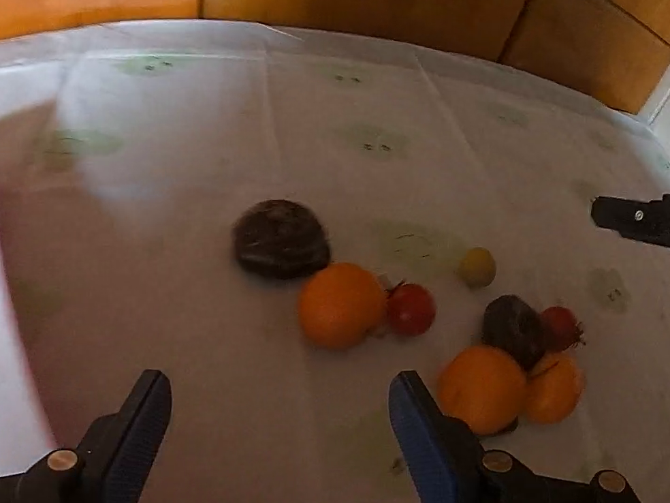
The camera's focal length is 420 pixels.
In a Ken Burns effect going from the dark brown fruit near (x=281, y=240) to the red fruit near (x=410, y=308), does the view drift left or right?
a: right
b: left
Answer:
a
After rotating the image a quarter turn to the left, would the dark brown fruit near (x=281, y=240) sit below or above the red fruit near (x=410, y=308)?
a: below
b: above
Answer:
a
